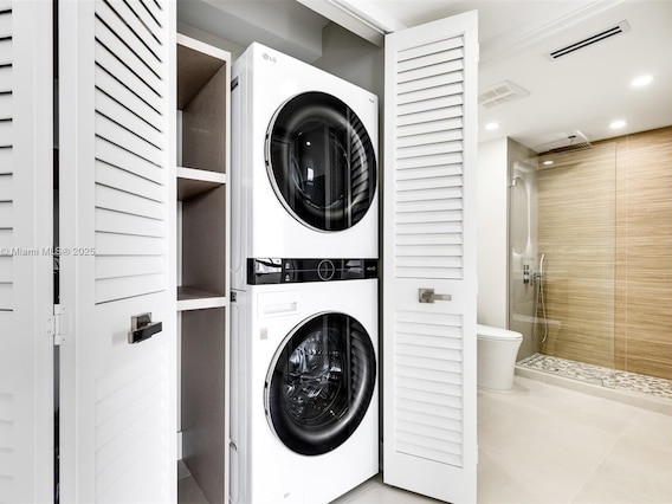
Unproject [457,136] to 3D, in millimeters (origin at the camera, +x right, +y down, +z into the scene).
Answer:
(516, -494, 1506)

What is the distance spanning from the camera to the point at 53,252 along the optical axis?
60cm

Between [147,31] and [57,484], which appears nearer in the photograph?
[57,484]

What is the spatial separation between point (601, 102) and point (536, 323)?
1975mm

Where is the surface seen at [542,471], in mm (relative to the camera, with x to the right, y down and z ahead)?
(1052, 1123, 1817)

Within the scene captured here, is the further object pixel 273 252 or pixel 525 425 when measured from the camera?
pixel 525 425

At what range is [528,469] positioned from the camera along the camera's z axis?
184 cm

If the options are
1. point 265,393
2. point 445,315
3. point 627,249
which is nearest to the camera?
point 265,393

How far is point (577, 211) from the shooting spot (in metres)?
3.27

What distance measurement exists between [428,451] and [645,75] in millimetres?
2630

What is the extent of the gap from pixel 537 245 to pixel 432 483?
2.64 m

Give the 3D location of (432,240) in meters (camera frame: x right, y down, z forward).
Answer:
(0.42, -0.05, 1.56)

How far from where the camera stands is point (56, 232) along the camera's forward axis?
0.60m

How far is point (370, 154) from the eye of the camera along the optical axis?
163cm

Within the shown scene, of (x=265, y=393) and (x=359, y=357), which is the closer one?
(x=265, y=393)

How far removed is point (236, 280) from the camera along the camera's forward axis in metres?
1.33

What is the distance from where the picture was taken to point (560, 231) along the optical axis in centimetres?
332

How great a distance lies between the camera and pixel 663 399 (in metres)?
2.67

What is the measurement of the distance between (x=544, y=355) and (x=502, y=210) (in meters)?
1.45

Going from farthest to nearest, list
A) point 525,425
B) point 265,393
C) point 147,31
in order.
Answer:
point 525,425, point 265,393, point 147,31

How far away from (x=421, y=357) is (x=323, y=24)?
198cm

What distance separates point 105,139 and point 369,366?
4.43 feet

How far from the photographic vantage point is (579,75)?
2.29 m
